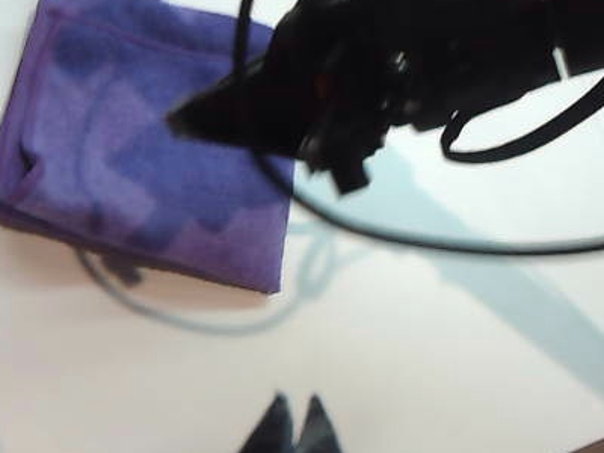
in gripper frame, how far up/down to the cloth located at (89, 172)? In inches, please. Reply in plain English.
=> In the gripper frame, the vertical correction needed to align with the cloth located at (89, 172) is 3.5 inches down.
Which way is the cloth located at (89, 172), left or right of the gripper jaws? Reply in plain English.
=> To grasp the cloth located at (89, 172), the jaws have to slide left.
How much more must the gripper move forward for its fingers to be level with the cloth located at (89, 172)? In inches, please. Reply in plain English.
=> Along the tool axis, the cloth located at (89, 172) sits beyond the tool tip by 8.5 inches.
